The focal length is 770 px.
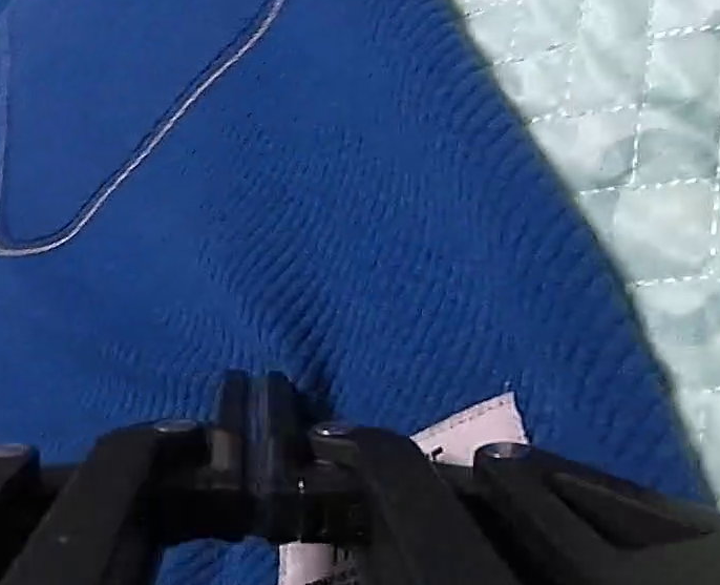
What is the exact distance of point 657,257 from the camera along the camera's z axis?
150mm

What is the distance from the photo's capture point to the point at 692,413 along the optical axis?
0.450 ft

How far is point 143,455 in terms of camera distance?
9.1 centimetres

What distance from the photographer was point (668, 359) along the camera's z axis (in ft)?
0.469

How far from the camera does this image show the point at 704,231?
0.146 m

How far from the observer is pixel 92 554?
67 millimetres

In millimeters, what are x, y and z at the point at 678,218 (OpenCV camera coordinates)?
(65, -13, 150)

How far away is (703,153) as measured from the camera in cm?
15.0

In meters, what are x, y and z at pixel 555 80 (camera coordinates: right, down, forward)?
(0.048, -0.049, 0.180)

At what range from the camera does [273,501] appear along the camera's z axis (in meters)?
0.099

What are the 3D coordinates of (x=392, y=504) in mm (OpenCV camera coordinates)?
(4, 23, 82)

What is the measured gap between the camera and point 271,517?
0.100 meters
